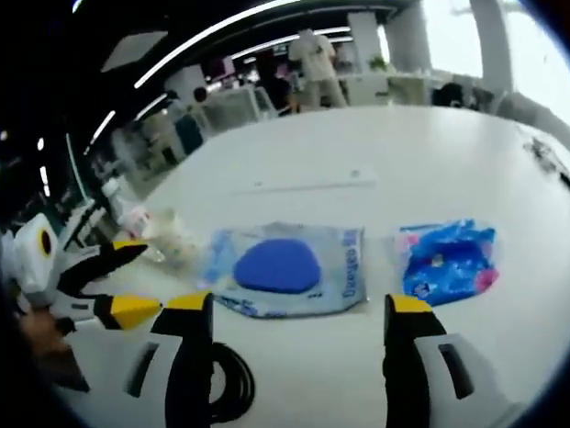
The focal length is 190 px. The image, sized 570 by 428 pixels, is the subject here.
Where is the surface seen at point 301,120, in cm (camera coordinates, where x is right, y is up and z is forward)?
(6.2, 36.8, 70.7)

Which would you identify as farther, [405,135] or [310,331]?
[405,135]

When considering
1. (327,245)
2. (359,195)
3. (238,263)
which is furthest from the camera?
(359,195)

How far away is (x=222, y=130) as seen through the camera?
1.401m

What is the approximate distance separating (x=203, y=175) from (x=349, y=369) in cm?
58.2

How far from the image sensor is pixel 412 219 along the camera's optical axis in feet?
0.749

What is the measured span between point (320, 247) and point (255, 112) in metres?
1.416

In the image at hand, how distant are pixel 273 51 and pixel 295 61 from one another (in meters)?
0.751

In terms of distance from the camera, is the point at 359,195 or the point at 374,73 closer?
the point at 359,195

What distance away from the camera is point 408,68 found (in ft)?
9.792

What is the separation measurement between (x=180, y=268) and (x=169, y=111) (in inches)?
138.78

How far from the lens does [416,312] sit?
0.071m

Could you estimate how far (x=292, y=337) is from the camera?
0.553 feet

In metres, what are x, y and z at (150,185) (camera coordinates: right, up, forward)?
(-2.917, 0.587, 3.445)

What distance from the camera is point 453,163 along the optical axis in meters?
0.285

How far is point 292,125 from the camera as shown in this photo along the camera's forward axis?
685mm

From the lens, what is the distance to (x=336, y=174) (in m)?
0.356

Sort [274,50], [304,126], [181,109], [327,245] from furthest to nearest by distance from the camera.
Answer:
[181,109]
[274,50]
[304,126]
[327,245]

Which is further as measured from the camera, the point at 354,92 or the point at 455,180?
the point at 354,92

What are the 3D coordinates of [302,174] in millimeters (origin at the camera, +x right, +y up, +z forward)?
(35, 82, 392)

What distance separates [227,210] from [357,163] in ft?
0.905

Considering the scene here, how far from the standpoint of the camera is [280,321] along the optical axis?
18.5 cm

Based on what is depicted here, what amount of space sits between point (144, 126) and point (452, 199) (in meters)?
6.114
